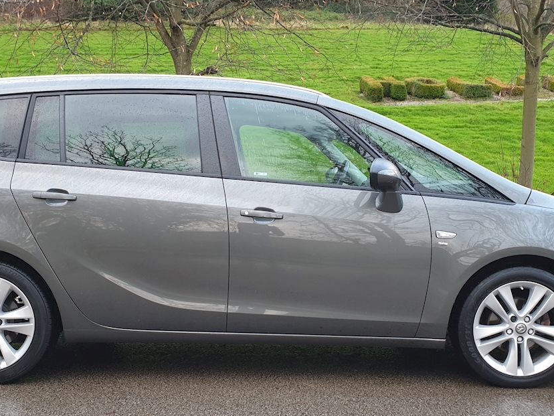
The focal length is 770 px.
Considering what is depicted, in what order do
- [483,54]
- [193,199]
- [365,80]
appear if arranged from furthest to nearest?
[365,80]
[483,54]
[193,199]

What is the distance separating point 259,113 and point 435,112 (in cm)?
1517

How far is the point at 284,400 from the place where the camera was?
4.35m

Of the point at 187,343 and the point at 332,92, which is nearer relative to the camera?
the point at 187,343

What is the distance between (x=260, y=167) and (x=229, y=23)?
16.7 ft

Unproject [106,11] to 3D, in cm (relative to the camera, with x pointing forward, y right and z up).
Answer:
(936, -208, 239)

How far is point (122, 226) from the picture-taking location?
4474 mm

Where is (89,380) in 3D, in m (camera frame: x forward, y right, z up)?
(4.67, -1.16, -1.06)

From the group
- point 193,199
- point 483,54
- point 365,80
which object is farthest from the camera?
point 365,80

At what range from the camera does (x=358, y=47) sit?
27546 millimetres

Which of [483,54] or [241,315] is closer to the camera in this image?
[241,315]

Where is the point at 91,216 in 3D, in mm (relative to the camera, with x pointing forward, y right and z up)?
(4481, -1086, -52)

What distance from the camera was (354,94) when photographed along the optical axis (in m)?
21.7

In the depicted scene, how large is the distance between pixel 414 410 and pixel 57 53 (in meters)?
6.74

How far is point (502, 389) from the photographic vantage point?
462 cm

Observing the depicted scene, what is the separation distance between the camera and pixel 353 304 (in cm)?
453

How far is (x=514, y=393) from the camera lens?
14.9ft

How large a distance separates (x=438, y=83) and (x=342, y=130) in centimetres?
1757

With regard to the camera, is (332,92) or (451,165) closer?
(451,165)

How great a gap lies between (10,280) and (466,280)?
107 inches

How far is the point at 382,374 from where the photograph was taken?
4842mm

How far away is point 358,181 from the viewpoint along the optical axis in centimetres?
464

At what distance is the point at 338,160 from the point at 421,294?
37.4 inches
